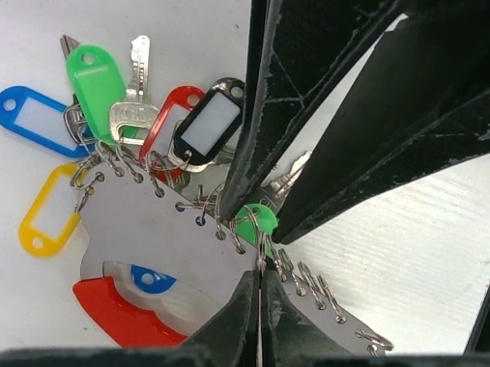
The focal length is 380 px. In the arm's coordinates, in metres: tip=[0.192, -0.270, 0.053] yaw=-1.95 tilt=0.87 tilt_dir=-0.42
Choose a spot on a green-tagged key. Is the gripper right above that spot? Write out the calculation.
Green-tagged key: at (97, 81)
Spot straight below the gripper: (255, 268)
Gap right in the image: about -0.075 m
Gap up in the image: about 0.090 m
Image right, in the arm's axes = (cos(yaw), sin(yaw)) = (cos(-1.95), sin(-1.95)) = (-0.370, -0.929)
Image up, in the arm's axes = (-sin(yaw), cos(yaw)) = (0.929, -0.370)
Move = gap right * image right + gap up * image up = -0.075 * (-0.370, -0.929) + 0.090 * (0.929, -0.370) = (0.111, 0.036) m
Goal = tip + move = (0.192, -0.270) + (0.111, 0.036) = (0.303, -0.234) m
Length of the move = sqrt(0.111^2 + 0.036^2) = 0.117 m
Lined up (within 0.02 m)? 0.117 >= 0.02, so no
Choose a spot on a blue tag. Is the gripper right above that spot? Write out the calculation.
Blue tag: at (25, 111)
Spot straight below the gripper: (255, 268)
Gap right in the image: about -0.109 m
Gap up in the image: about 0.076 m
Image right, in the arm's axes = (cos(yaw), sin(yaw)) = (cos(-1.95), sin(-1.95)) = (-0.370, -0.929)
Image up, in the arm's axes = (-sin(yaw), cos(yaw)) = (0.929, -0.370)
Move = gap right * image right + gap up * image up = -0.109 * (-0.370, -0.929) + 0.076 * (0.929, -0.370) = (0.111, 0.073) m
Goal = tip + move = (0.192, -0.270) + (0.111, 0.073) = (0.303, -0.197) m
Length of the move = sqrt(0.111^2 + 0.073^2) = 0.133 m
Lined up (within 0.02 m)? 0.133 >= 0.02, so no
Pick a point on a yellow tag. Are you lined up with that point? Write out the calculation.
Yellow tag: at (37, 241)
Spot straight below the gripper: (255, 268)
Gap right in the image: about -0.106 m
Gap up in the image: about 0.014 m
Image right, in the arm's axes = (cos(yaw), sin(yaw)) = (cos(-1.95), sin(-1.95)) = (-0.370, -0.929)
Image up, in the arm's axes = (-sin(yaw), cos(yaw)) = (0.929, -0.370)
Move = gap right * image right + gap up * image up = -0.106 * (-0.370, -0.929) + 0.014 * (0.929, -0.370) = (0.052, 0.093) m
Goal = tip + move = (0.192, -0.270) + (0.052, 0.093) = (0.244, -0.177) m
Length of the move = sqrt(0.052^2 + 0.093^2) = 0.107 m
Lined up (within 0.02 m)? 0.107 >= 0.02, so no
